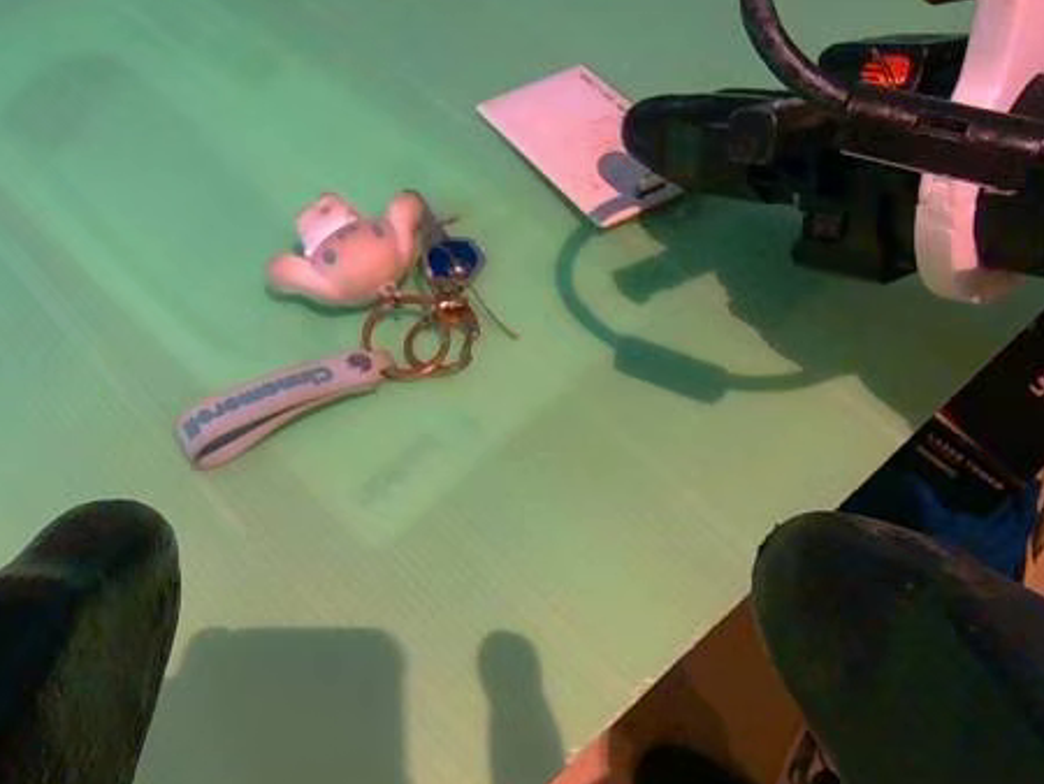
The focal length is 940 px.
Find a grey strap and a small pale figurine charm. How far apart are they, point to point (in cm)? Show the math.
Grey strap: at (277, 407), depth ≈ 28.1 cm
Small pale figurine charm: at (344, 242), depth ≈ 29.7 cm
Difference in the image plane ≈ 5.7 cm
Depth difference = 29.7 - 28.1 = 1.6 cm
Total distance = √(difference in the image plane² + depth difference²) = √(5.7² + 1.6²) = 5.9 cm
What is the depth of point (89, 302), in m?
0.320
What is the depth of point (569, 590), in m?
0.266
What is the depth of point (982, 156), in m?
0.166
